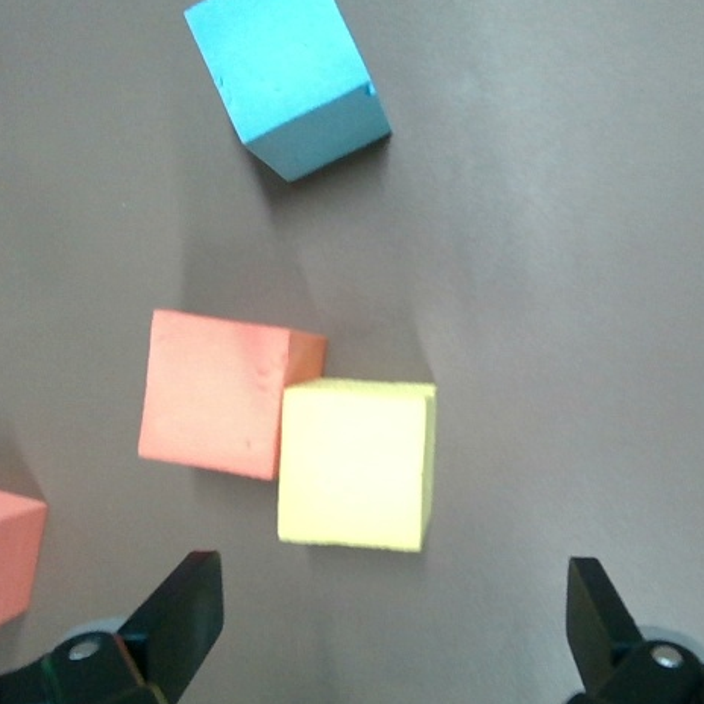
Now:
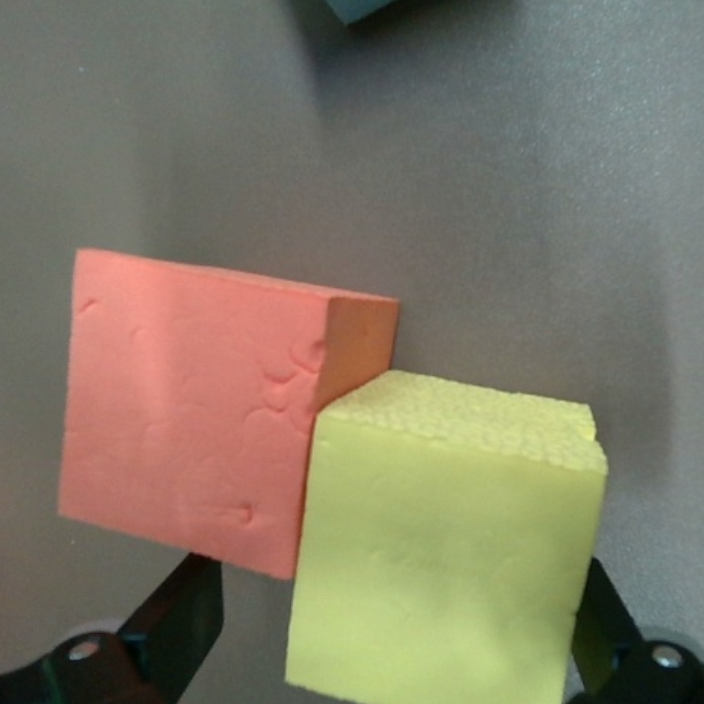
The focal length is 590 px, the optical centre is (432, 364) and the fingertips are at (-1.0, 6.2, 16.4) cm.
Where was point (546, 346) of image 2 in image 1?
[410, 356]
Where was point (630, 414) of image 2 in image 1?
[460, 389]
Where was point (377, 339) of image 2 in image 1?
[315, 357]
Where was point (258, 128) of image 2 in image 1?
[237, 238]
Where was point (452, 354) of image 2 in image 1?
[357, 364]
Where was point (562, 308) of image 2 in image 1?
[417, 335]
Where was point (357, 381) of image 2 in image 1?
[303, 379]
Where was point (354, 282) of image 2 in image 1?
[299, 328]
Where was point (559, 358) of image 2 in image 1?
[418, 363]
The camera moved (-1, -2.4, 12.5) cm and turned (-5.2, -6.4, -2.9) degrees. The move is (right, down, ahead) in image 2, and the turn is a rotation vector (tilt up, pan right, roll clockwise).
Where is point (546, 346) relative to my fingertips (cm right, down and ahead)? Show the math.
Same point in image 1: (410, 356)
Lens distortion: small
Without the rotation = (410, 356) rotated by (5.2, 6.4, 2.9) degrees = (478, 303)
Parallax in x = 478 − 546 = -68 px
Pixels from centre = 478 − 432 = 46 px
Depth = (focal length × move right − pixels from centre × move ahead) ÷ parallax = (590 × (-1) − 46 × 12.5) ÷ (-68) = (-590 − 575) ÷ (-68) = -1165 ÷ (-68) = 17.1 cm
Right of the camera = (x − centre x) × depth ÷ focal length = (546 − 432) × 17.1 ÷ 590 = 3.3 cm
Down from the camera = (y − centre y) × depth ÷ focal length = (346 − 364) × 17.1 ÷ 590 = -0.5 cm
From the fingertips = (right, down, depth) − fingertips = (3.3, -0.5, 17.1) − (-1.0, 6.2, 16.4) = (4.3, -6.7, 0.7) cm
Between the fingers? no
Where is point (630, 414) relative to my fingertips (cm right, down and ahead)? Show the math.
Same point in image 1: (460, 389)
Lens distortion: small
Without the rotation = (460, 389) rotated by (5.2, 6.4, 2.9) degrees = (527, 338)
Parallax in x = 527 − 630 = -103 px
Pixels from centre = 527 − 432 = 95 px
Depth = (focal length × move right − pixels from centre × move ahead) ÷ parallax = (590 × (-1) − 95 × 12.5) ÷ (-103) = (-590 − 1187.5) ÷ (-103) = -1777.5 ÷ (-103) = 17.3 cm
Right of the camera = (x − centre x) × depth ÷ focal length = (630 − 432) × 17.3 ÷ 590 = 5.8 cm
Down from the camera = (y − centre y) × depth ÷ focal length = (414 − 364) × 17.3 ÷ 590 = 1.5 cm
From the fingertips = (right, down, depth) − fingertips = (5.8, 1.5, 17.3) − (-1.0, 6.2, 16.4) = (6.8, -4.7, 0.9) cm
Between the fingers? no
